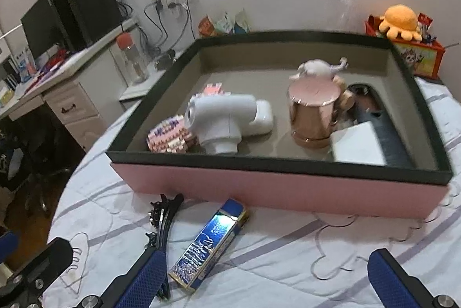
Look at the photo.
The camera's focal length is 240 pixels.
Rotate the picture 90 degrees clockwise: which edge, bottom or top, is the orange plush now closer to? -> bottom
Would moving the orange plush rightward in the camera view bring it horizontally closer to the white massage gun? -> no
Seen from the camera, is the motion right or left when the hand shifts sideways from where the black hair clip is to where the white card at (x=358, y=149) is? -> right
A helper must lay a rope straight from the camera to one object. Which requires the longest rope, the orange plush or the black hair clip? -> the orange plush
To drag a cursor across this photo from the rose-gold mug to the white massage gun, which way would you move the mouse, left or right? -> left
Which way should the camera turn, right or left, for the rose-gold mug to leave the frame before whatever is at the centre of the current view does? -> left
